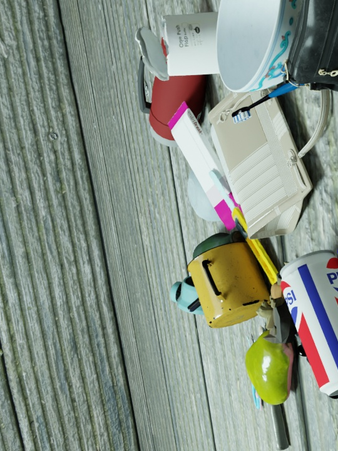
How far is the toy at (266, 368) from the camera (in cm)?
79.2
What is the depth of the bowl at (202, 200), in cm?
96.0
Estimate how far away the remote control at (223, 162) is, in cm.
81.6
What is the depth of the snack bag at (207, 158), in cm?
87.0
